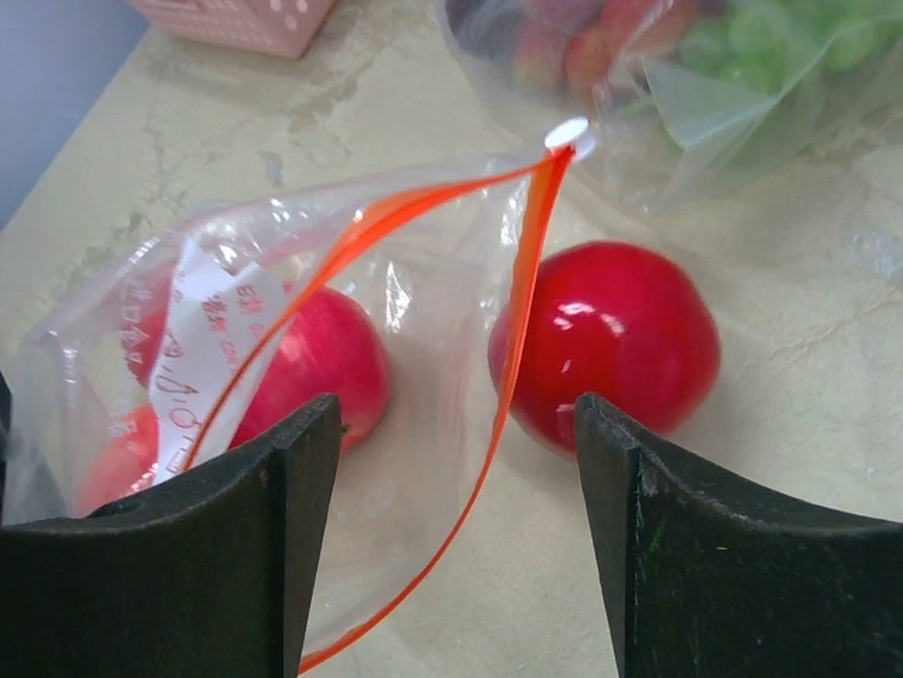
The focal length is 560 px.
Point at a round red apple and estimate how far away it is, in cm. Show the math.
Position in the image: (622, 331)
Edge pixels: (527, 334), (717, 373)
Apparent size = √((717 - 527)² + (373 - 334)²) = 194 px
Real size ≈ 6.2 cm
Depth = focal length × real size / apparent size = 560 × 6.2 / 194 = 17.9 cm
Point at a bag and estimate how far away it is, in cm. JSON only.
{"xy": [707, 92], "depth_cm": 17.5}
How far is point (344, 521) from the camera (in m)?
0.266
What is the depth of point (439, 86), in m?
0.329
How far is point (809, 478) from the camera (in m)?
0.192
